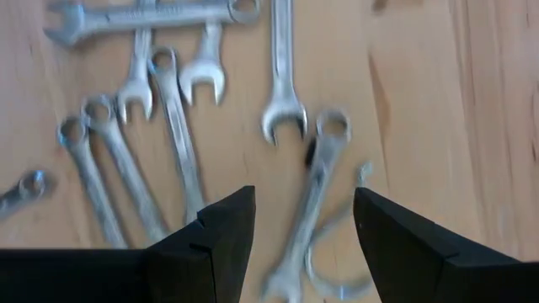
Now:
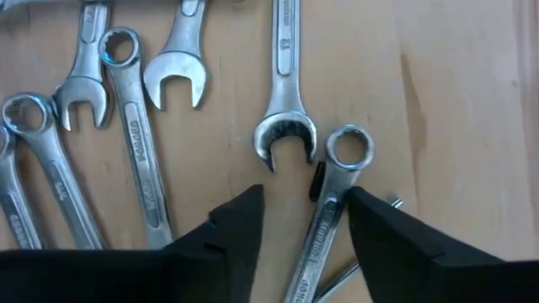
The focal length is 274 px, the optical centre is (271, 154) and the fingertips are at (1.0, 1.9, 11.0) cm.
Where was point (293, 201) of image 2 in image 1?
[291, 169]
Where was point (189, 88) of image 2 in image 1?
[212, 88]
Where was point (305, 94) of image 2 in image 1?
[298, 88]
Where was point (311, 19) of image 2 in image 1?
[300, 35]
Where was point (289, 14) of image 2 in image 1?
[283, 31]
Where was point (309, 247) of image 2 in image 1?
[304, 206]
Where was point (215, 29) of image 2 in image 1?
[229, 45]
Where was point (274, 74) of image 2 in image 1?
[274, 76]
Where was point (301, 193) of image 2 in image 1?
[298, 163]
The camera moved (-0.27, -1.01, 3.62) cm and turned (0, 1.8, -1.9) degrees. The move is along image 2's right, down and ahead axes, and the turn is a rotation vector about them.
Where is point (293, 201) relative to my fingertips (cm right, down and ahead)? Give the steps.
Match in image 1: (291, 169)
Lens distortion: small
Corrected for the turn = (291, 169) rotated by (0, -1.8, 1.9) degrees = (282, 169)
Parallax in y = 169 - 201 = -32 px
Pixels from centre = 169 - 154 = 15 px
Depth = (focal length * move down - pixels from centre * move ahead) / parallax = (274 * (-1.01) - 15 * 3.62) / (-32) = (-276.74 - 54.3) / (-32) = -331.04 / (-32) = 10.3 cm
Right of the camera = (x - centre x) * depth / focal length = (293 - 271) * 10.3 / 274 = 0.8 cm
Down from the camera = (y - centre y) * depth / focal length = (201 - 154) * 10.3 / 274 = 1.8 cm
Offset = (right, down, depth) - fingertips = (0.8, 1.8, 10.3) - (1.0, 1.9, 11.0) = (-0.2, -0.1, -0.7) cm
Between the fingers? yes
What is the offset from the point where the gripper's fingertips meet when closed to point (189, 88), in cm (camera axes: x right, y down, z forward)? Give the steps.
Match in image 1: (212, 88)
Lens distortion: small
Corrected for the turn = (212, 88) rotated by (0, -1.8, 1.9) degrees = (205, 85)
Parallax in x = 205 - 189 = 16 px
Pixels from centre = 205 - 271 = -66 px
Depth = (focal length * move right - pixels from centre * move ahead) / parallax = (274 * (-0.27) - (-66) * 3.62) / 16 = (-73.98 - (-238.92)) / 16 = 164.94 / 16 = 10.3 cm
Right of the camera = (x - centre x) * depth / focal length = (189 - 271) * 10.3 / 274 = -3.1 cm
Down from the camera = (y - centre y) * depth / focal length = (88 - 154) * 10.3 / 274 = -2.5 cm
Offset = (right, down, depth) - fingertips = (-3.1, -2.5, 10.3) - (1.0, 1.9, 11.0) = (-4.1, -4.4, -0.7) cm
Between the fingers? no
